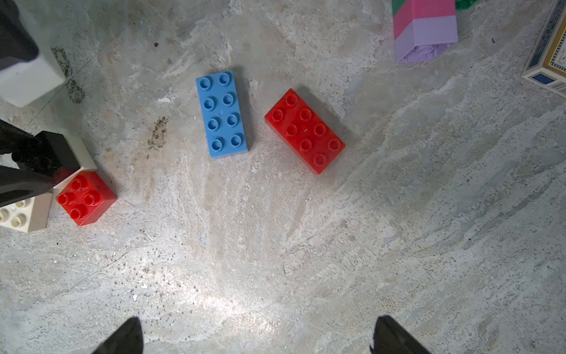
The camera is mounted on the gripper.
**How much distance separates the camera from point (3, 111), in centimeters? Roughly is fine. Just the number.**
22

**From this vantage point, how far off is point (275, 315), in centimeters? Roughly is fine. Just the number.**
23

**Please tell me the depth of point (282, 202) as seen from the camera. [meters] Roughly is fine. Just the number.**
0.23

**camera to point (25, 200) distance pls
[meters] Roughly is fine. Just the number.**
0.20

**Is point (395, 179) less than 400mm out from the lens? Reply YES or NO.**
YES

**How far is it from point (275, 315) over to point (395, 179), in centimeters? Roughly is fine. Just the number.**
15

